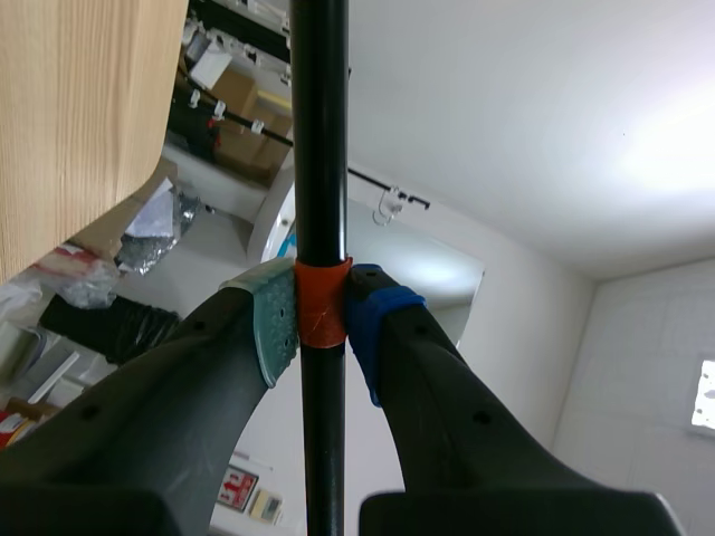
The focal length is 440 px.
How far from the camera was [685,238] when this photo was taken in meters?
1.88

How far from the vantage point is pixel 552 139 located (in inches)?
65.19

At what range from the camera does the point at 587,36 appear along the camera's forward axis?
48.06 inches

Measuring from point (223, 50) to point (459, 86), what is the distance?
0.96 meters

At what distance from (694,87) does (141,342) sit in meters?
2.19

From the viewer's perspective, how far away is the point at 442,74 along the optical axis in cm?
158.4

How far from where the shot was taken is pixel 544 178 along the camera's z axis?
6.221 ft

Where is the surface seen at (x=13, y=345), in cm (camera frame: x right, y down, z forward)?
(-135.6, 31.0, 166.7)

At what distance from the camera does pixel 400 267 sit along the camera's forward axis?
245.8cm

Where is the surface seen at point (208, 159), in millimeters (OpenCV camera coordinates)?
(-771, -526, 2153)

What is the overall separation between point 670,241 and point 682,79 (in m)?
0.95

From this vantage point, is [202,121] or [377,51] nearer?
[377,51]

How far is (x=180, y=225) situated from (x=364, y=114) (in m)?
0.98

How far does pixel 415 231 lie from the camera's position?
249.1 cm

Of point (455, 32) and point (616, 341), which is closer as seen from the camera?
point (455, 32)

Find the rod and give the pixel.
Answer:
(317, 145)

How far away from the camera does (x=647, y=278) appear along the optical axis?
2249 millimetres

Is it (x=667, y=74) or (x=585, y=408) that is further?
(x=585, y=408)
